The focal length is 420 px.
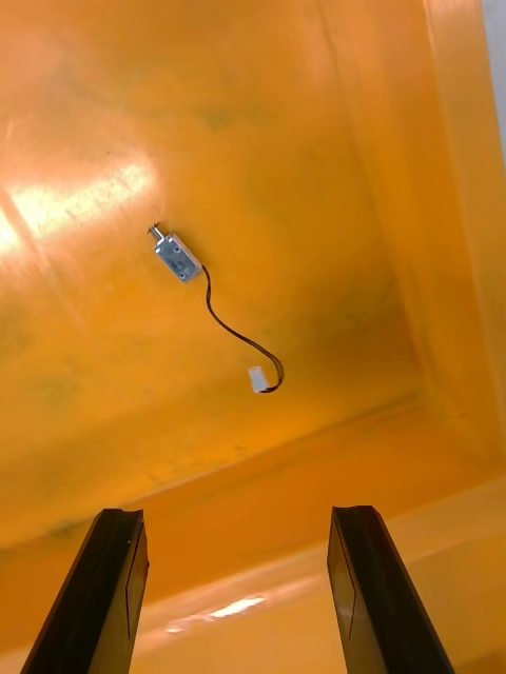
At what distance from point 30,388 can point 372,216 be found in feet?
0.623

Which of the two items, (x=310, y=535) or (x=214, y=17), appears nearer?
(x=214, y=17)

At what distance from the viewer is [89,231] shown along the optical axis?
0.185 meters

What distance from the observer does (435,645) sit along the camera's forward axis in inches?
2.57

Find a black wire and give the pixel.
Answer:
(249, 341)

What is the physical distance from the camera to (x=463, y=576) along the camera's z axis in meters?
0.294

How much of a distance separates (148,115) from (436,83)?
0.361 feet

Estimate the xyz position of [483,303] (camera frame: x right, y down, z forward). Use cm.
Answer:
(8.2, -0.8, 14.1)

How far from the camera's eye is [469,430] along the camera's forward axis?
190mm

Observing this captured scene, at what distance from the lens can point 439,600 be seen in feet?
0.989

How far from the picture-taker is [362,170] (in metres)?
0.184

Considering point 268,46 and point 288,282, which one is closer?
point 268,46

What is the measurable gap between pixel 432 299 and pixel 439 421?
2.72 inches

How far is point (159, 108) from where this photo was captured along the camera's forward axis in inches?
6.67

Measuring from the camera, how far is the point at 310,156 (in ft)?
0.592

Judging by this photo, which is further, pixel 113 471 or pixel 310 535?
pixel 113 471

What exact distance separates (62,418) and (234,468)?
98 mm

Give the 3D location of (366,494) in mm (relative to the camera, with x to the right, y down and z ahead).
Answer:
(57, 77, 190)
